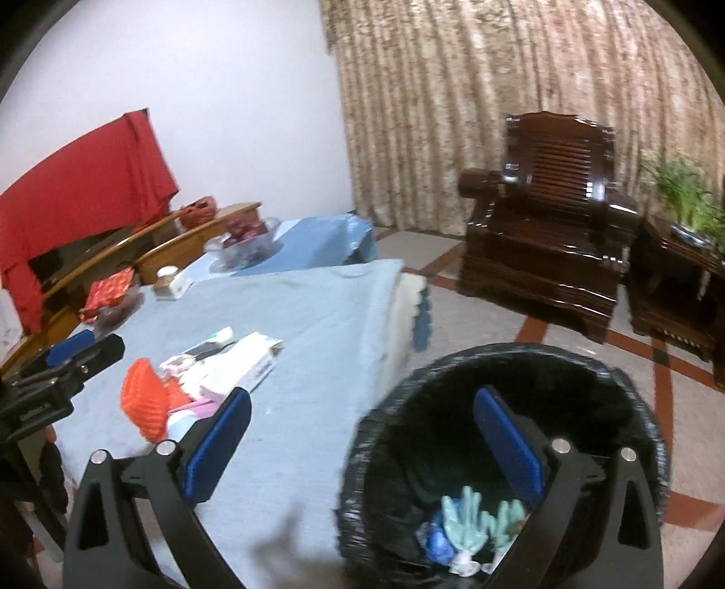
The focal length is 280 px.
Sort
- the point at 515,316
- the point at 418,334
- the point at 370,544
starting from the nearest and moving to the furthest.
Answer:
the point at 370,544, the point at 418,334, the point at 515,316

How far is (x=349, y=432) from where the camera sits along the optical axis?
10.38 inches

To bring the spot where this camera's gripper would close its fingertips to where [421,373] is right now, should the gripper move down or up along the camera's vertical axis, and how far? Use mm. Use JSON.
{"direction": "down", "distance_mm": 33}

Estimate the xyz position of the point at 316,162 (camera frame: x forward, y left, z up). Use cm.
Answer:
(218.3, 40.6, 127.8)

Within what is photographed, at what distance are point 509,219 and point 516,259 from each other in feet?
1.11

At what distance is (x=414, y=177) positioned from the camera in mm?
2098

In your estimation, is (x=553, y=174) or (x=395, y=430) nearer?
(x=395, y=430)

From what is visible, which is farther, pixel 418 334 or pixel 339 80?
pixel 339 80

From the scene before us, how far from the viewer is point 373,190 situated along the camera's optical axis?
7.975 ft

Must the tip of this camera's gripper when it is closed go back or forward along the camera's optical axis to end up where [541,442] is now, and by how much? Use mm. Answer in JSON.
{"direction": "back", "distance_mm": 64}

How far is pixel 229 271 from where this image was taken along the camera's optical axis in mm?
774

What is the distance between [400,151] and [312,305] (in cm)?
205.1

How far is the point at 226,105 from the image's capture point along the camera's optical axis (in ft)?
4.66

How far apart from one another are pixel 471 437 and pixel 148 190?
1618mm

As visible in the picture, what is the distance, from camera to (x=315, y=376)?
1.170 ft

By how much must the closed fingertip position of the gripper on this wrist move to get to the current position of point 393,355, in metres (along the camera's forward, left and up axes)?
(0.252, -0.041, -0.028)

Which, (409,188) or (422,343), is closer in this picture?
(422,343)

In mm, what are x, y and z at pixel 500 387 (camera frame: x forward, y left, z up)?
(301, -167, -95)

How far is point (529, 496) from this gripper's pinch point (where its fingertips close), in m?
0.09

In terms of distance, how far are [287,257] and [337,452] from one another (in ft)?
2.10

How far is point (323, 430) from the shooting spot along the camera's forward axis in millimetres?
280

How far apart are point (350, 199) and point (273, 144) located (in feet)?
3.21

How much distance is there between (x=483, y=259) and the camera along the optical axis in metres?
1.20

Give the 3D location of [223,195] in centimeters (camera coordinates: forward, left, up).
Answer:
(168.1, 98.6, 80.6)

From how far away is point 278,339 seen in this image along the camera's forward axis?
44.0 centimetres

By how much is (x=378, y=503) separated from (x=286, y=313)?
14.58 inches

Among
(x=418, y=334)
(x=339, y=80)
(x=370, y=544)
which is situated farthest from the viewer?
(x=339, y=80)
